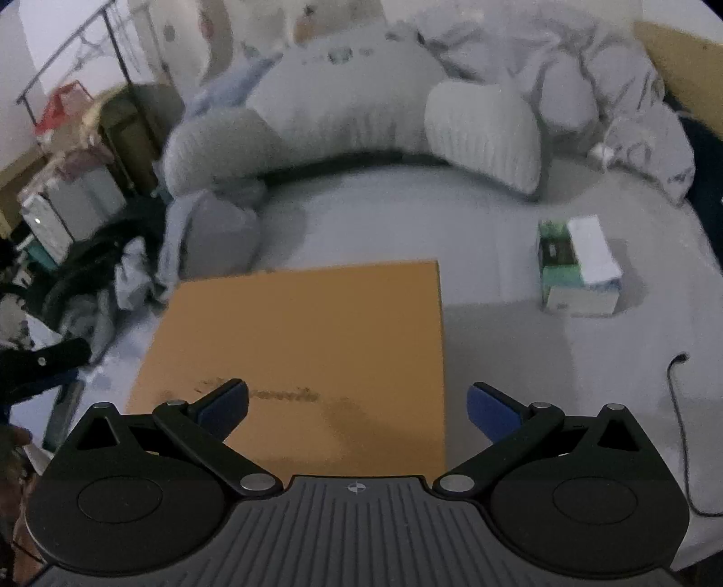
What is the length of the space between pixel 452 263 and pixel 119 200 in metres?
1.308

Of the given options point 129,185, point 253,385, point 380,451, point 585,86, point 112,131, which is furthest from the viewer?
point 129,185

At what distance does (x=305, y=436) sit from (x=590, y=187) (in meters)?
0.632

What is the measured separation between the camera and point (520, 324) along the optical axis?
0.353 m

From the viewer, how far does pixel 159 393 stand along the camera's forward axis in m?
0.251

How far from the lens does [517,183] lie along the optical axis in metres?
0.465

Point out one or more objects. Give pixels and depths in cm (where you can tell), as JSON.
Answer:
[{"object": "black cable", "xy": [678, 407]}, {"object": "large grey ribbed pillow", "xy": [362, 118], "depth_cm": 54.7}]

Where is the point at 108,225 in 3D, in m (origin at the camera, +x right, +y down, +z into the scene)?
(-0.519, -0.163, 0.553)

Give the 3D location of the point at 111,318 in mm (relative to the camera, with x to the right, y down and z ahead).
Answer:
(-443, 26, 493)

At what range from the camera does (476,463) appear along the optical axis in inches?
2.45

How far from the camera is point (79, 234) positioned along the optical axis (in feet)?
3.002

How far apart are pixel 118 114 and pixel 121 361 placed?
1.231 metres

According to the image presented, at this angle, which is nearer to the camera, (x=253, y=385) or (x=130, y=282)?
(x=253, y=385)

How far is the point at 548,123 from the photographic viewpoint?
0.551 meters

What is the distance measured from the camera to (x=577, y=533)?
37mm

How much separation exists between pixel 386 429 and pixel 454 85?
0.563 meters

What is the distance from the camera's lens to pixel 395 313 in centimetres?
26.1
